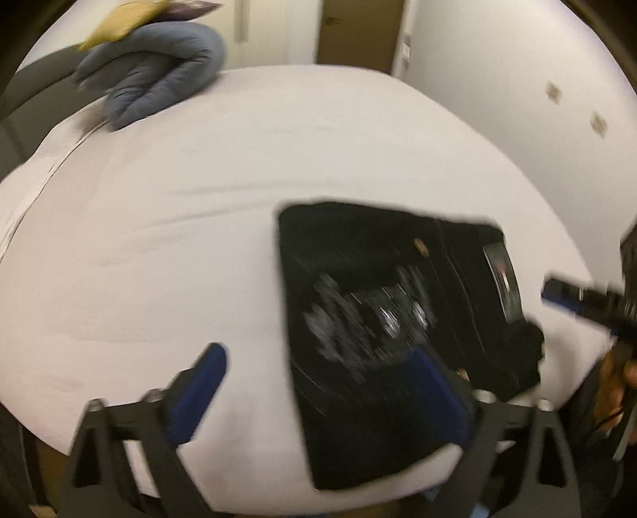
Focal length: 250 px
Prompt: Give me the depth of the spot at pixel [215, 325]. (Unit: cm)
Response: Depth: 20.8cm.

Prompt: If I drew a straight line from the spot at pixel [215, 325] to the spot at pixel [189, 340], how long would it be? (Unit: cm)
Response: Roughly 2.9cm.

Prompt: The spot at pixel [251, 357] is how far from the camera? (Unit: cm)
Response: Roughly 19.5cm from the viewpoint.

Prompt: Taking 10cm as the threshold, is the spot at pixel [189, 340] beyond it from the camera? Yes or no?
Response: Yes

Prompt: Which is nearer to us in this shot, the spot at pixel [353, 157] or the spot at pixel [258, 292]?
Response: The spot at pixel [258, 292] is nearer.

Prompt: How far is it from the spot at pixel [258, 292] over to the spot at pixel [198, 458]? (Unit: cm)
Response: Best guess: 16.0cm.

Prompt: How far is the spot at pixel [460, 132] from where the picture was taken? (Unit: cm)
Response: 51.6cm or so.

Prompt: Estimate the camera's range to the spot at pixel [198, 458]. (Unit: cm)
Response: Somewhere near 13.8cm.

